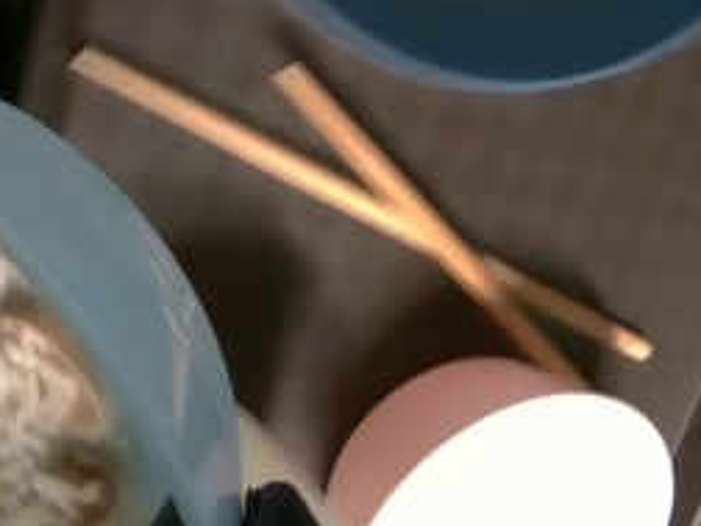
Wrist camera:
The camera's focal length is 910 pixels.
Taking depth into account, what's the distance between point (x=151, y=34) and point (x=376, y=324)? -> 4.9 inches
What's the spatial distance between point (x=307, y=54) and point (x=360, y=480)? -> 5.3 inches
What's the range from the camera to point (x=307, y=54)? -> 10.2 inches
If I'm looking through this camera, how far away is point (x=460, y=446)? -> 10.9 inches
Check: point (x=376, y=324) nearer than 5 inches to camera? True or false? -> false
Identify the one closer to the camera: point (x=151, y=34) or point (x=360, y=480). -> point (x=151, y=34)
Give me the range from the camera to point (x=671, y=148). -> 13.1 inches
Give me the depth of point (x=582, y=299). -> 13.4 inches
